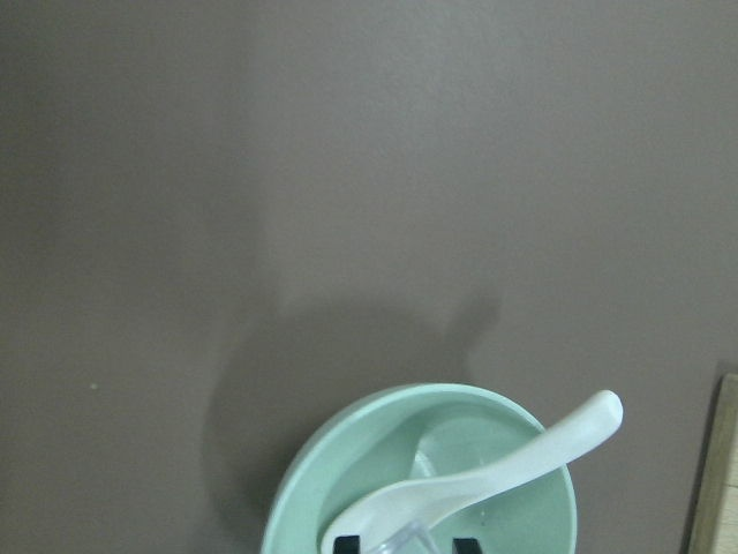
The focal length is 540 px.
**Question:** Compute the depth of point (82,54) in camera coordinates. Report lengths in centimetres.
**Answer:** 22.5

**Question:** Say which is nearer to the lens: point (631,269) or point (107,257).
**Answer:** point (107,257)

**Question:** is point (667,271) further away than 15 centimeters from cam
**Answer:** yes

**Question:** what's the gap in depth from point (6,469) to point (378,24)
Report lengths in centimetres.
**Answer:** 4.3

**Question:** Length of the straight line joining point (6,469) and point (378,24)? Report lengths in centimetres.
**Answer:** 25.8

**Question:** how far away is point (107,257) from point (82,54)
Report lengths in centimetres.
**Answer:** 8.6

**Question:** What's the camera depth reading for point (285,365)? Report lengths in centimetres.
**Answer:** 25.2

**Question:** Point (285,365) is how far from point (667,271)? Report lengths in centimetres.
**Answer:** 23.0

